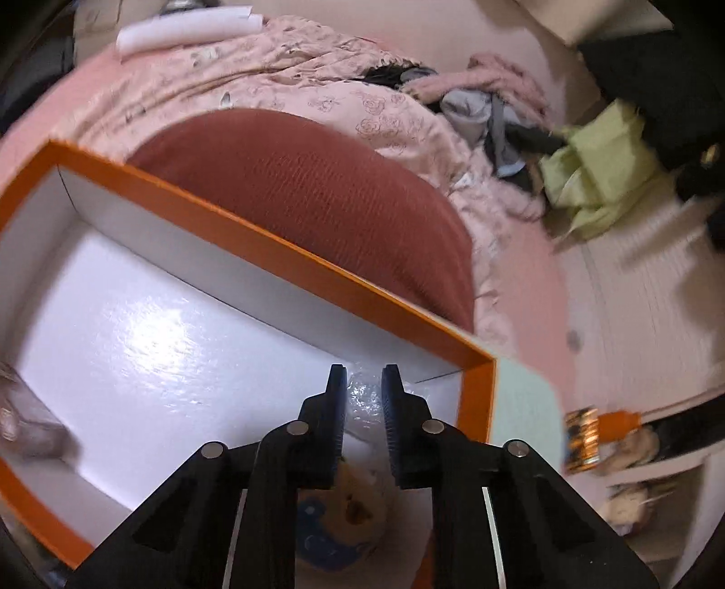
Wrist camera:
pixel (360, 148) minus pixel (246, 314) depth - 7.1 centimetres
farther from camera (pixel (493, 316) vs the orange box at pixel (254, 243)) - pixel (493, 316)
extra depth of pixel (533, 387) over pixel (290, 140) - 4.2 centimetres
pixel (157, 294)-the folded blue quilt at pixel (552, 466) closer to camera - no folded blue quilt in view
